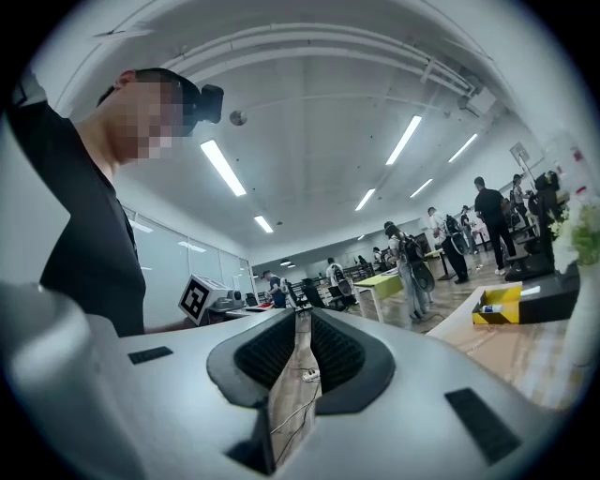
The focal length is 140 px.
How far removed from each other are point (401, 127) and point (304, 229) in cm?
458.1

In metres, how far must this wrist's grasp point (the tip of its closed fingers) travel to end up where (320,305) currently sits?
2.470

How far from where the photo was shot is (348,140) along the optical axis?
277.3cm

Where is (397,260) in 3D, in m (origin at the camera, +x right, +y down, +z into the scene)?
(1.537, 0.326, 1.965)

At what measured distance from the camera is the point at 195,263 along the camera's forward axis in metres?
2.350

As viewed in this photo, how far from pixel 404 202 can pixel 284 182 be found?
5.922 metres

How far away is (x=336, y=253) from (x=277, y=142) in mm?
4583

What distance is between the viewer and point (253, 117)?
1942 millimetres

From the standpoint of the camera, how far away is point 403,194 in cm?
553.4

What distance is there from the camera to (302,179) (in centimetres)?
376.4

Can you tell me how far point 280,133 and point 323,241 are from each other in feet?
13.486

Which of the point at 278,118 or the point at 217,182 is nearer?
the point at 278,118

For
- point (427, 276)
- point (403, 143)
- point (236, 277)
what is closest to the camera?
point (427, 276)

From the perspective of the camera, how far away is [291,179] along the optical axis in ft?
12.031

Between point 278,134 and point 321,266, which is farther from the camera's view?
point 321,266

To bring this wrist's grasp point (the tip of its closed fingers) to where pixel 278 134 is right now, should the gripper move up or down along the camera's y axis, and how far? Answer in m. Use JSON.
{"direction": "up", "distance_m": 2.112}

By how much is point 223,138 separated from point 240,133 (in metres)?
0.325

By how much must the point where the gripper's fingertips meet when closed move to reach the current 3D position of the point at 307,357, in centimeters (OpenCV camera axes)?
(10.5, 168.2, 161.8)

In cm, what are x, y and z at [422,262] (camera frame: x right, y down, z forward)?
(181.9, 33.7, 171.9)

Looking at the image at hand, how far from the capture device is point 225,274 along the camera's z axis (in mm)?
3361

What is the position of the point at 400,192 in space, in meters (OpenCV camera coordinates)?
(4.456, -2.080, 5.361)

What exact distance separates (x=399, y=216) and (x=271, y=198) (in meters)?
5.752

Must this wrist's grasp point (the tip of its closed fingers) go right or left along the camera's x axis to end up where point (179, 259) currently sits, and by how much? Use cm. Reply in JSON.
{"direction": "left", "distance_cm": 205.0}

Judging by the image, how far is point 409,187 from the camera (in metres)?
5.074

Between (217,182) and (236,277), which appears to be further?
(236,277)

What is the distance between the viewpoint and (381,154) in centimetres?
324.3

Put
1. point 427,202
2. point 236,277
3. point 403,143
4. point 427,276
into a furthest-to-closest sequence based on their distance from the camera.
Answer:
point 427,202 → point 236,277 → point 403,143 → point 427,276
